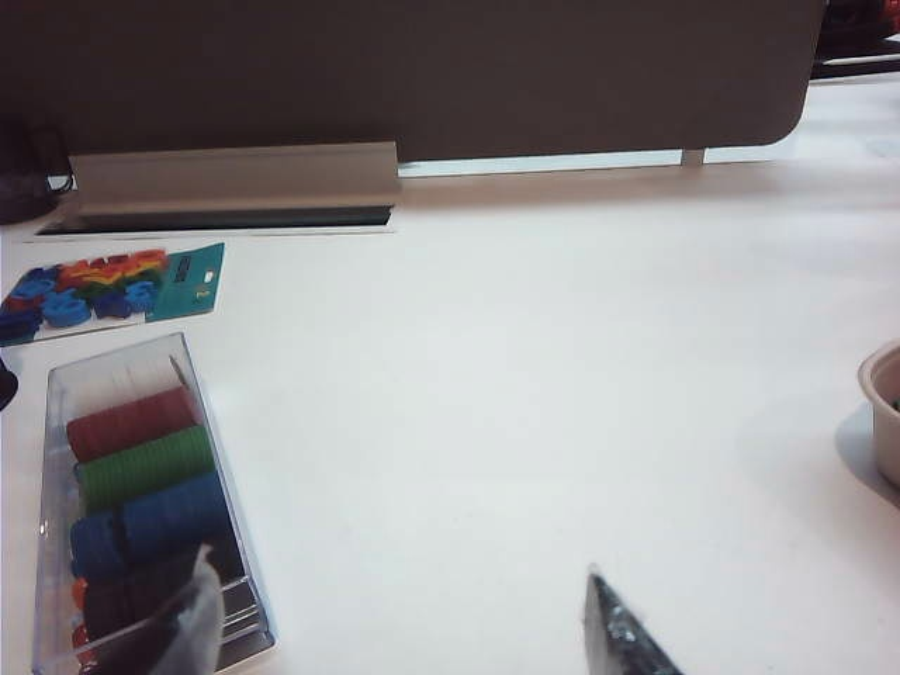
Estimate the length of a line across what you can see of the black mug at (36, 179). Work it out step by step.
Actual size ≈ 9.9 cm
Opposite edges: (36, 128), (36, 217)
Size in the image = 217 - 128 = 89 px
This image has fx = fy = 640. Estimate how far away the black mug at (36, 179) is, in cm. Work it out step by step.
Depth = focal length · actual size / size in the image = 640 · 9.9 / 89 = 71.2 cm
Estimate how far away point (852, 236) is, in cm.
53.2
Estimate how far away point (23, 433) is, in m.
0.387
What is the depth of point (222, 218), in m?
0.669
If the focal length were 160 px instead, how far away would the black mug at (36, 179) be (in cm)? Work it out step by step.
Depth = focal length · actual size / size in the image = 160 · 9.9 / 89 = 17.8 cm
